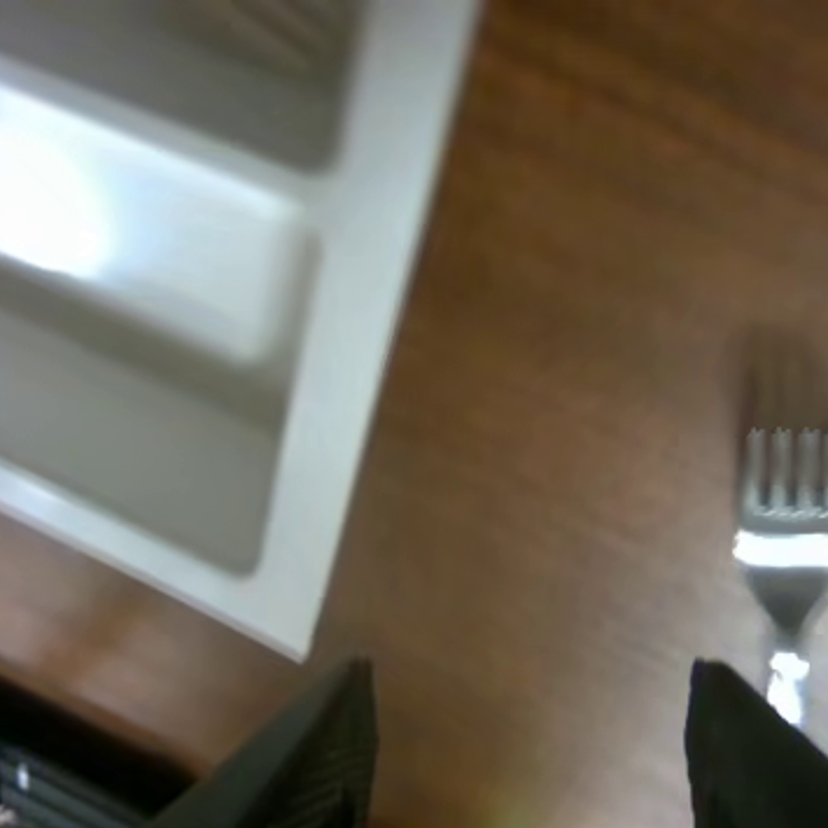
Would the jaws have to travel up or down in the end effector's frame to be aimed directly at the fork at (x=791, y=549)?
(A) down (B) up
A
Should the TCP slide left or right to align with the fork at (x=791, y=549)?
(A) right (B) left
A
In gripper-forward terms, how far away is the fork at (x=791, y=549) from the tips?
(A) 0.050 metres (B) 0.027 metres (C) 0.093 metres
C
